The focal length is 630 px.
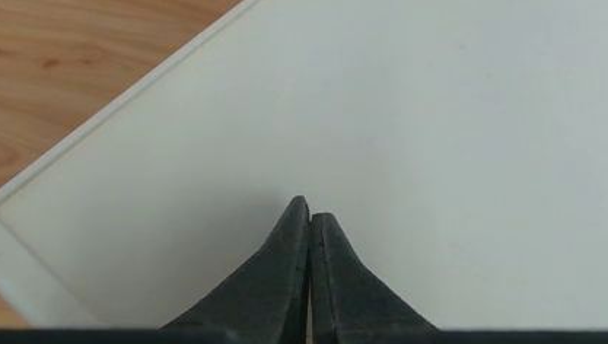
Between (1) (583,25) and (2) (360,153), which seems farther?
(1) (583,25)

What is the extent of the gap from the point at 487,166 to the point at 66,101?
300 millimetres

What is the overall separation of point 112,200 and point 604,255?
0.13 metres

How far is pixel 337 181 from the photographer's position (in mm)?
159

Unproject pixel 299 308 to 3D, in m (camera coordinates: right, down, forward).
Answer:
(-0.001, 0.020, 0.093)

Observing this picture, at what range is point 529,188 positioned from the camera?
174 mm

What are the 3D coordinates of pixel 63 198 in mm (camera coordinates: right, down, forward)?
(-53, 6, 140)

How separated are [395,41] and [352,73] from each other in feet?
0.06

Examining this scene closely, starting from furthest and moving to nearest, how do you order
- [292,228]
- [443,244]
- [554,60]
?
1. [554,60]
2. [443,244]
3. [292,228]

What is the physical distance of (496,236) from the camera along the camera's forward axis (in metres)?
0.17

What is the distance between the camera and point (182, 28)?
430mm

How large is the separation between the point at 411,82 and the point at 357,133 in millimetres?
24

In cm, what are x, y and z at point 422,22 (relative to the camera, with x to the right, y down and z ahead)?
(3.5, -4.4, 18.2)

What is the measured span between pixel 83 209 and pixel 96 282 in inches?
0.65

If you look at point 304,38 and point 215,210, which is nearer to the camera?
point 215,210

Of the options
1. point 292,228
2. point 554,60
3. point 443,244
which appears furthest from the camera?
point 554,60

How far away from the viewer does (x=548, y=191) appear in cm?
17.5

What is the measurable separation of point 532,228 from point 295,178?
0.07m

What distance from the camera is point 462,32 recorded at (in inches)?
7.27

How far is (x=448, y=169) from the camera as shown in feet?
0.55

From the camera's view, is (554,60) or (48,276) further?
(554,60)

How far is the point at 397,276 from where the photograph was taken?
0.510 feet

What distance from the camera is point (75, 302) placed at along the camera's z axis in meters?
0.13
